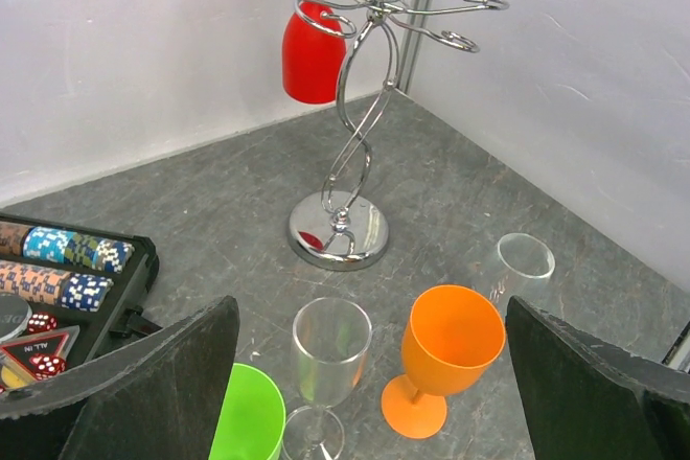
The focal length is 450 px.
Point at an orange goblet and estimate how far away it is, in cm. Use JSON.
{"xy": [453, 342], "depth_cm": 43.7}
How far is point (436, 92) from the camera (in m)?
0.965
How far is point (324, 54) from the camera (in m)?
0.509
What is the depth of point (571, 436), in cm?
9.9
